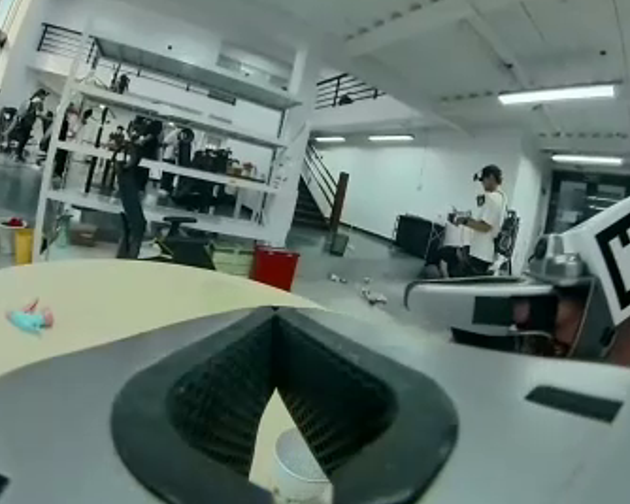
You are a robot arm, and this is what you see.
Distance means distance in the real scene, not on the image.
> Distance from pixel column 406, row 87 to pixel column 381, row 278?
280 cm
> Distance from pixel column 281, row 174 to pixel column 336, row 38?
179 cm
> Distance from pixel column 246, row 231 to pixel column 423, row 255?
368 cm
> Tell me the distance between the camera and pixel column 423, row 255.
513 cm
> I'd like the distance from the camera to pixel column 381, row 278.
445 cm
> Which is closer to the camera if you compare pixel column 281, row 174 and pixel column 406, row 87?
pixel column 281, row 174
